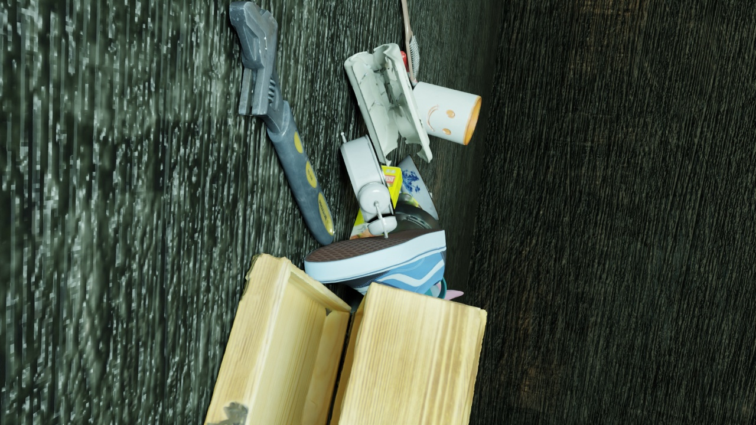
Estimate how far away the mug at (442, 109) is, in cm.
89.9
